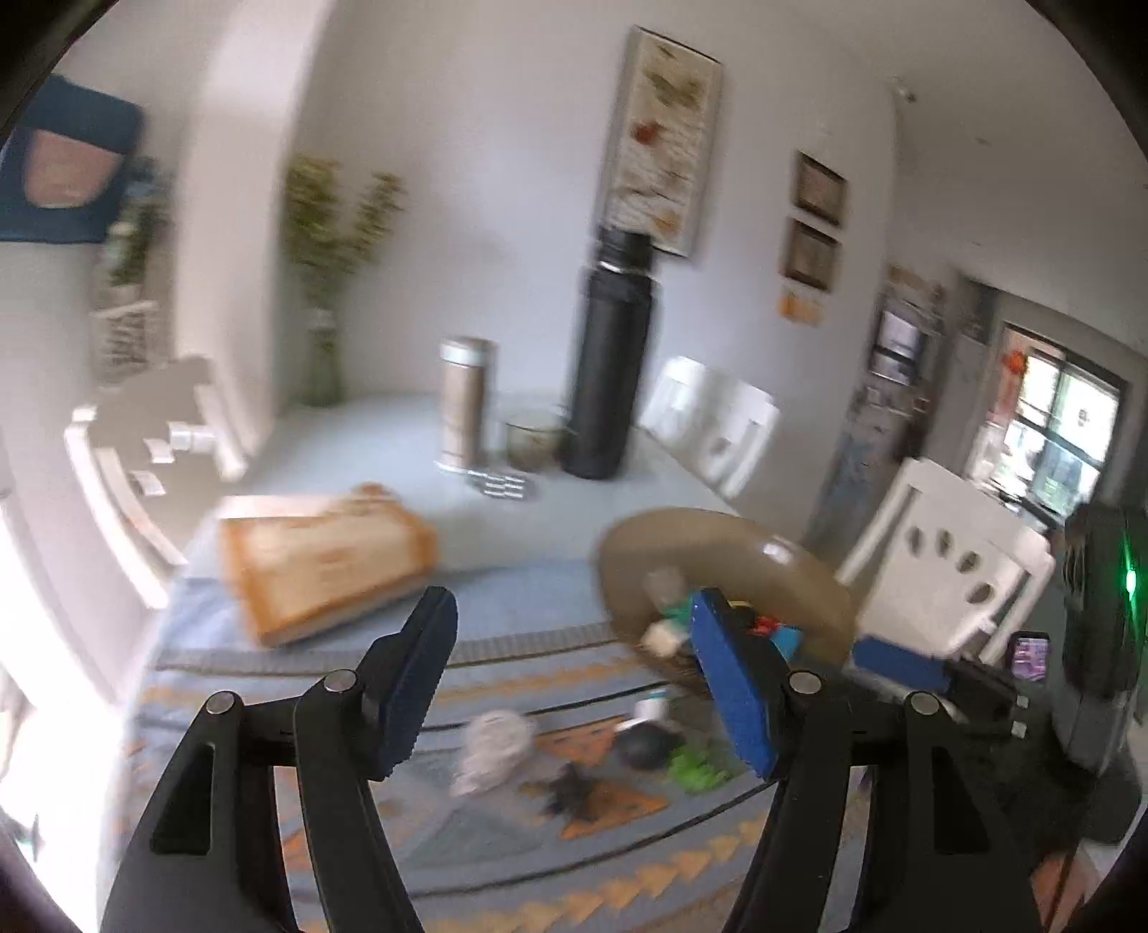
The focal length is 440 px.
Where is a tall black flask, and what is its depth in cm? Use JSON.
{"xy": [610, 359], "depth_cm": 60.0}
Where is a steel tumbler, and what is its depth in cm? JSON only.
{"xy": [463, 402], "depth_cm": 60.5}
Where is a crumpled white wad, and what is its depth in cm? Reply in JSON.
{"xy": [496, 747], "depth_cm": 25.8}
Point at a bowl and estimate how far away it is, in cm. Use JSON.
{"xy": [797, 568], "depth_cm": 42.7}
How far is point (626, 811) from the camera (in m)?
0.234
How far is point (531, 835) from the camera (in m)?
0.211
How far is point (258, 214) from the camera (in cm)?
53.4
